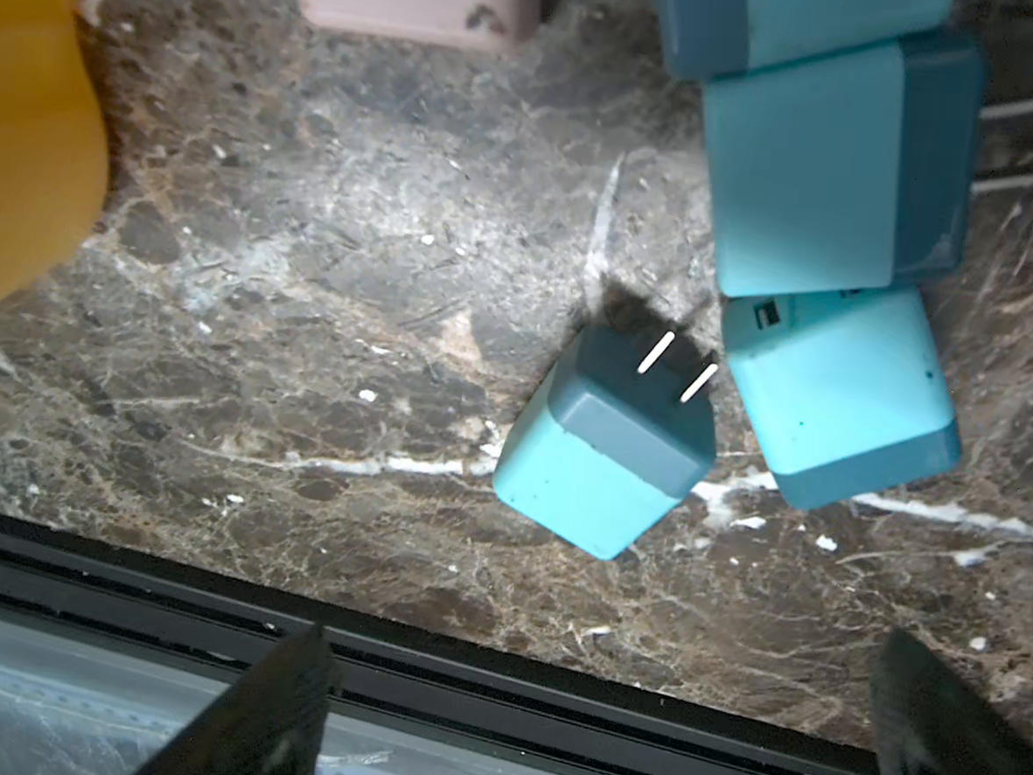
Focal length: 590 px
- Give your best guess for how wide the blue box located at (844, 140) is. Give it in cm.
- 4.5 cm
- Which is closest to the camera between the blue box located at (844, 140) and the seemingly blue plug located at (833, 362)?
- The blue box
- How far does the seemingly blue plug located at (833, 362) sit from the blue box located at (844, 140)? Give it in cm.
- 4.3 cm
